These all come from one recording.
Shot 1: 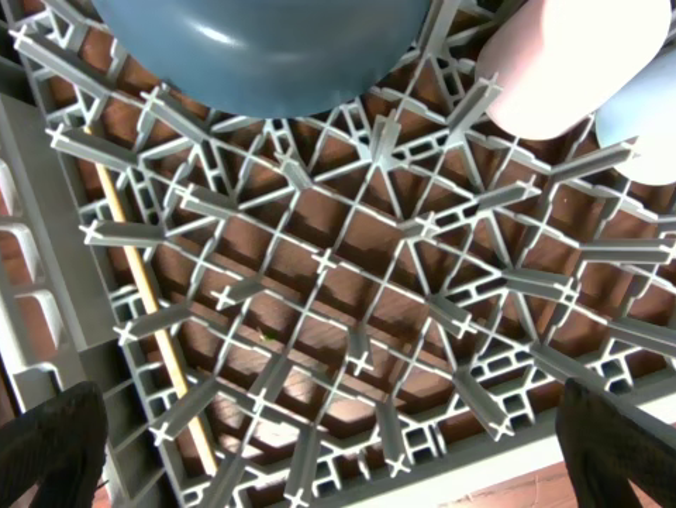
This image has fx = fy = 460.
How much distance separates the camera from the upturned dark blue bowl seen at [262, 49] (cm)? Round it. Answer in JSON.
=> {"estimate_cm": 22}
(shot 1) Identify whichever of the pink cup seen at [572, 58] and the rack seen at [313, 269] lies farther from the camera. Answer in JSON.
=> {"estimate": "rack"}
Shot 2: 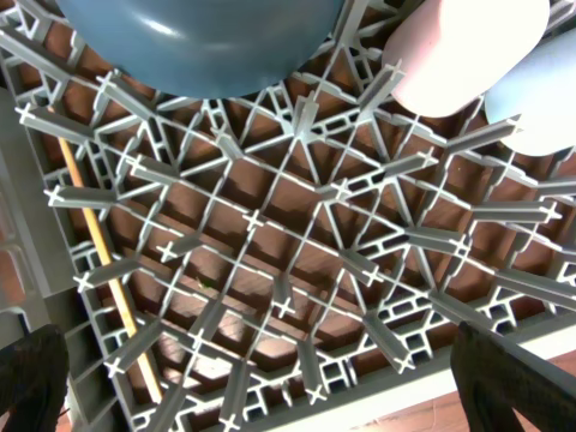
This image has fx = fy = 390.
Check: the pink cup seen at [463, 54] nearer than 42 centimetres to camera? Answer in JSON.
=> {"estimate": true}
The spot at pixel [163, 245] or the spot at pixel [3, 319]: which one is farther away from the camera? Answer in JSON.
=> {"estimate": "spot at pixel [163, 245]"}
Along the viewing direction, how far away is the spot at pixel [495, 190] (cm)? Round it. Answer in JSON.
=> {"estimate_cm": 31}
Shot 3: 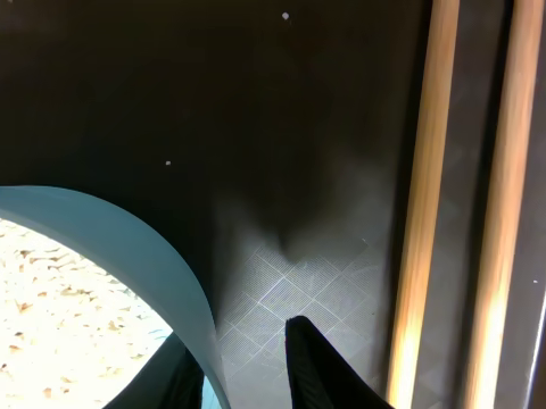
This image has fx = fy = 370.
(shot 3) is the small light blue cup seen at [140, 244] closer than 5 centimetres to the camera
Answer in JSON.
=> {"estimate": false}
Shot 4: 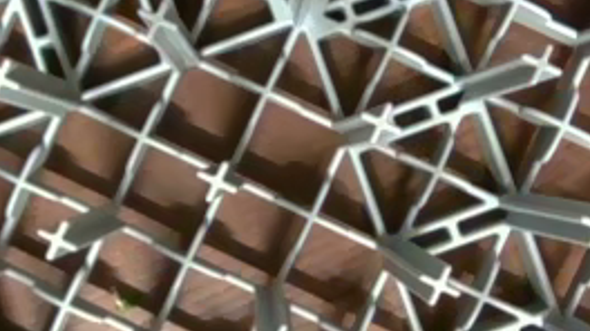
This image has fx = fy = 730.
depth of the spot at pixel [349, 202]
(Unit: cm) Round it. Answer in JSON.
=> {"estimate_cm": 31}
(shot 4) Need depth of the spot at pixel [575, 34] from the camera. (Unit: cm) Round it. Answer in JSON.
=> {"estimate_cm": 30}
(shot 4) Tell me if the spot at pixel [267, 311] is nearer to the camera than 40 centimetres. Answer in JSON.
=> {"estimate": true}
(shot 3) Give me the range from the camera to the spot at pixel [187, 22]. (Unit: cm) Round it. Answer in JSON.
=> {"estimate_cm": 10}
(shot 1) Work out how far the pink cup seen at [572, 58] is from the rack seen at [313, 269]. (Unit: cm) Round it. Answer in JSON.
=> {"estimate_cm": 19}
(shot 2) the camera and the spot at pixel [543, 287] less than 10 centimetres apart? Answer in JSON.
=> {"estimate": false}
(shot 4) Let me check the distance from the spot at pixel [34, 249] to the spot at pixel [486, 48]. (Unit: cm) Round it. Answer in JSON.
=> {"estimate_cm": 21}
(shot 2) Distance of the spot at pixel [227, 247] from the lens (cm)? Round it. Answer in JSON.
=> {"estimate_cm": 31}
